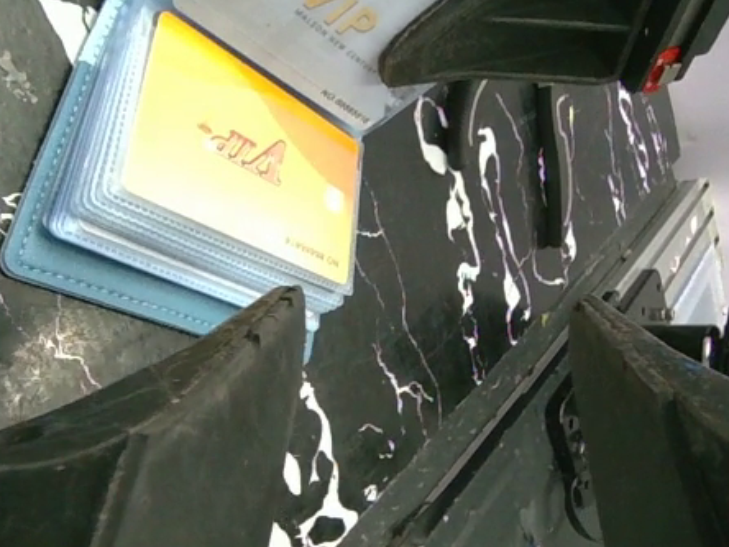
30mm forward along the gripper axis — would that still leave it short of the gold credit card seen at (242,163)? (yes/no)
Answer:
yes
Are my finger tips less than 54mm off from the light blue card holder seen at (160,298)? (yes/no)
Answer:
no
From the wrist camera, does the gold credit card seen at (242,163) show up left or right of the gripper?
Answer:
left
